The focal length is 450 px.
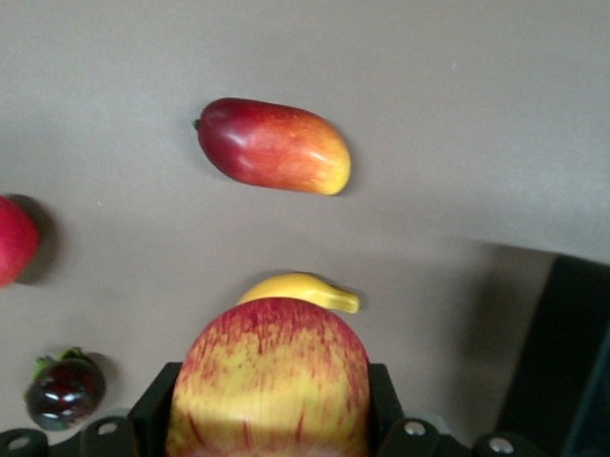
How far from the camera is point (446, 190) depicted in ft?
1.241

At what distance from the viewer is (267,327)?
13.7 centimetres

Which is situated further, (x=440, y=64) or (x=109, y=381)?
(x=109, y=381)

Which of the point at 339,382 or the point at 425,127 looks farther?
the point at 425,127

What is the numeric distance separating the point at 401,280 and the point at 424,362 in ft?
0.260

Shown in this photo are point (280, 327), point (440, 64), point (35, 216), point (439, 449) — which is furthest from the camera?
point (35, 216)

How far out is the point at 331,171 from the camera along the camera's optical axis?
33.6cm

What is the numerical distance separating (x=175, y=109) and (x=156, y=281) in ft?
0.494

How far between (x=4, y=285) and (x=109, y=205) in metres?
0.103

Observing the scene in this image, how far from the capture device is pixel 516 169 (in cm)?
37.4

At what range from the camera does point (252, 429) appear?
117 millimetres

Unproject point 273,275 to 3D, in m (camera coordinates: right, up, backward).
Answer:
(-0.027, -0.042, -0.393)

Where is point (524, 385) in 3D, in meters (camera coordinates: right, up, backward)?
(0.183, -0.131, -0.372)

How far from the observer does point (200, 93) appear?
1.221 feet

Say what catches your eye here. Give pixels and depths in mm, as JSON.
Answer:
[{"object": "dark fruit", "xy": [65, 390], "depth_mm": 366}, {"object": "apple", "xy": [266, 392], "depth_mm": 120}]

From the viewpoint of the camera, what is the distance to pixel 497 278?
0.388 meters

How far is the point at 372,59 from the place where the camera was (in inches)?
14.36

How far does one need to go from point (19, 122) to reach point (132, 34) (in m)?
0.124
